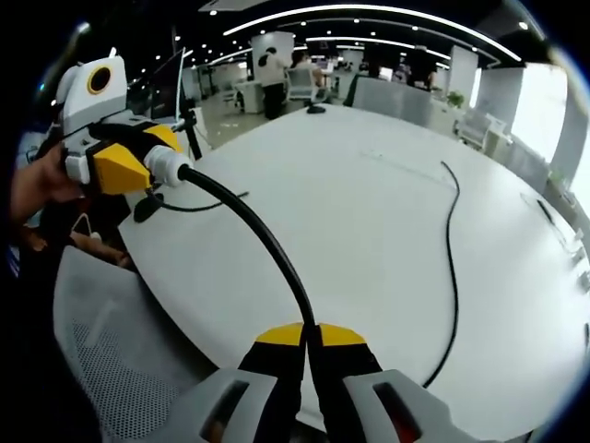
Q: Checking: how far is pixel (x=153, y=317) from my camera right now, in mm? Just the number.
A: 215
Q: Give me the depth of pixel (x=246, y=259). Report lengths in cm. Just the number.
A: 28.9
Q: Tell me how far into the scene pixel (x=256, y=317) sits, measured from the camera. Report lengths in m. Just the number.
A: 0.228
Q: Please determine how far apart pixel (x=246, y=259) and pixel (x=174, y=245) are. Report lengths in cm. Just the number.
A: 15.7
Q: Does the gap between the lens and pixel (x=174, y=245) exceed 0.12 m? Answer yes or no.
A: Yes
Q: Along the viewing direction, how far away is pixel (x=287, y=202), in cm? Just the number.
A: 37.7
